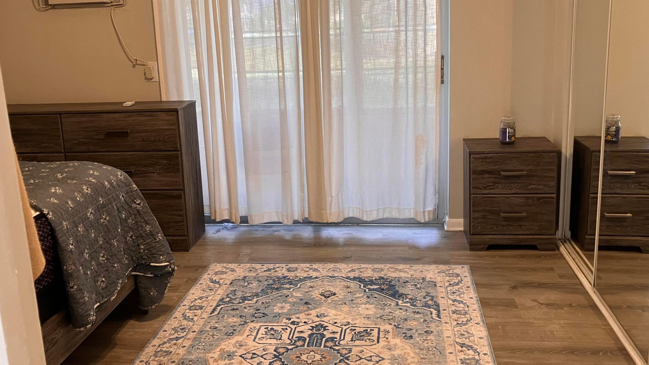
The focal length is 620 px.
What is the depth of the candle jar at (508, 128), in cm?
385.5
